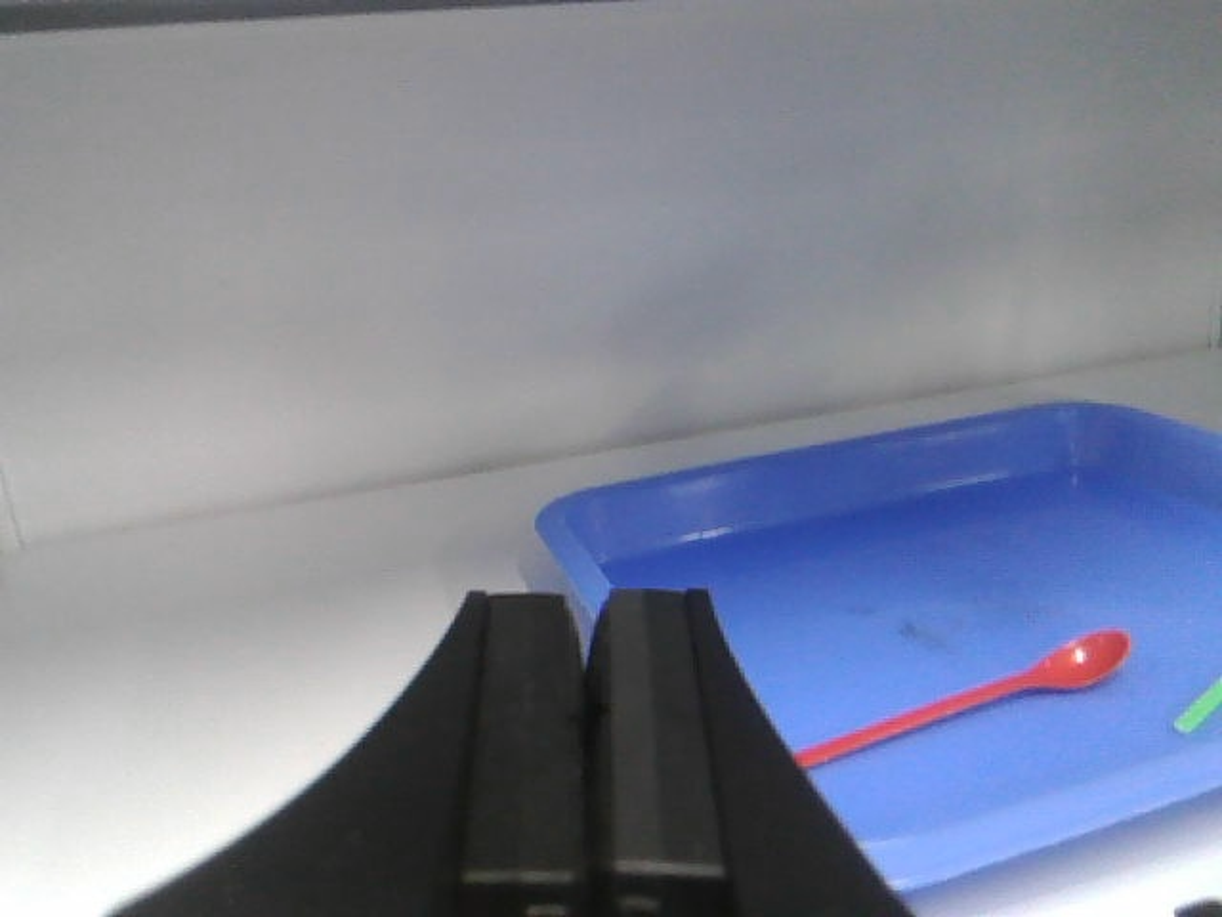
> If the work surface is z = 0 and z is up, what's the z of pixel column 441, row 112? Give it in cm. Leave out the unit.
21.2
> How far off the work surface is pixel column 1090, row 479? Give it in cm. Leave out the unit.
0.0
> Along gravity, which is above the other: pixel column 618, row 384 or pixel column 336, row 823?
pixel column 336, row 823
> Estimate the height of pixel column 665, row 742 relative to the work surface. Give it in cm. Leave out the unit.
14.9
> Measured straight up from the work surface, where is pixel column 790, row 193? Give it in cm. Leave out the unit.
14.7
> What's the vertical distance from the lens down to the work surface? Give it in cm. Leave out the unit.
20.1
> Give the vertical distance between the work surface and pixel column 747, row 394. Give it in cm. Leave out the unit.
1.9
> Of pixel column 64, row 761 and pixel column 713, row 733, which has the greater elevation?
pixel column 713, row 733
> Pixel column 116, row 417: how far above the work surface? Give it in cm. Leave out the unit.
6.5
